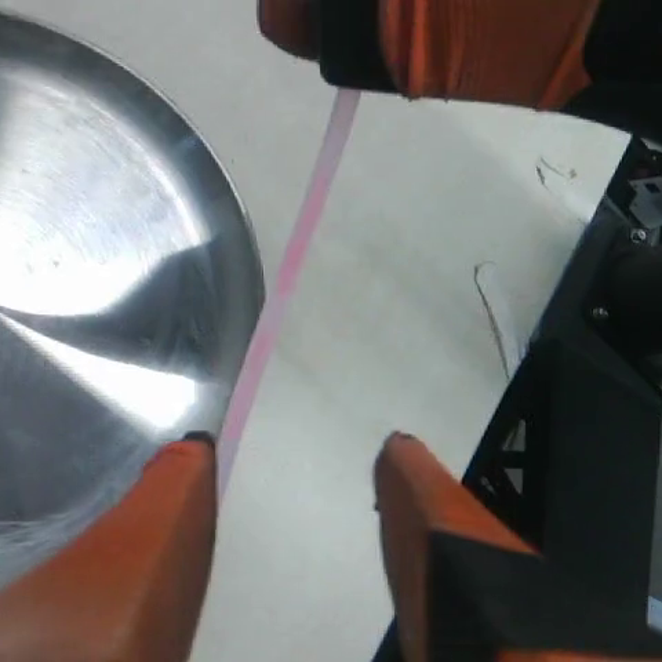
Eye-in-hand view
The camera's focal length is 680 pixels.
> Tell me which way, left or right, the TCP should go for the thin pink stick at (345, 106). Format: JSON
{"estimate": "right"}
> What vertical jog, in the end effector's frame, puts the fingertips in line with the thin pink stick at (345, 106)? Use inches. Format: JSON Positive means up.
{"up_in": 1.5}
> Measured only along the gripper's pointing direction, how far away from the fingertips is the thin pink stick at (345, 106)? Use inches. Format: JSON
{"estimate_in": 12.3}
